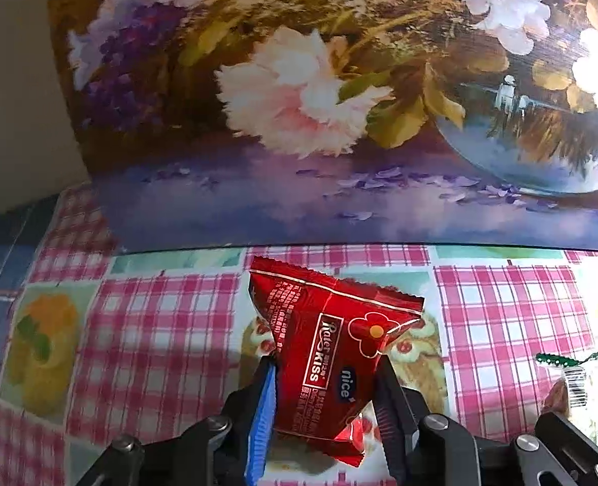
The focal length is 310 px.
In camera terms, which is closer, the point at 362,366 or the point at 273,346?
the point at 362,366

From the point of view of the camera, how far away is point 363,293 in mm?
123

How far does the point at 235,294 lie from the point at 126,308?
85 millimetres

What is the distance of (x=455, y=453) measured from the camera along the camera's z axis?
56 mm

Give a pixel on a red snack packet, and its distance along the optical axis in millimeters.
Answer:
(328, 358), 109 millimeters

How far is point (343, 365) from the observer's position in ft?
0.355

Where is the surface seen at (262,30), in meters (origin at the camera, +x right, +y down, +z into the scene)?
(-0.020, -0.107, 0.129)

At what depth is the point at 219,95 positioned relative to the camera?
0.152 m

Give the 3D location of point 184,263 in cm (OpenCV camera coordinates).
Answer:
(-8.3, 1.3, 21.4)

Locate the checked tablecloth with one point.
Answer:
(161, 312)

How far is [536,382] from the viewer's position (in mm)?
130

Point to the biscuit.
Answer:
[572, 383]

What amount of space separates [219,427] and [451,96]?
0.581 feet

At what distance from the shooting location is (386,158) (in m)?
0.166

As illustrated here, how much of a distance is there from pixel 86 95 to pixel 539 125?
0.902 ft

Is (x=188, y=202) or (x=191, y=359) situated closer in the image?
(x=191, y=359)

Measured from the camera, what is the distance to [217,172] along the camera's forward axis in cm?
18.1

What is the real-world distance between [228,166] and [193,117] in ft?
0.120

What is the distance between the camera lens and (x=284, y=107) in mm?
155

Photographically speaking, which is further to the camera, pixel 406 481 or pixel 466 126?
pixel 466 126
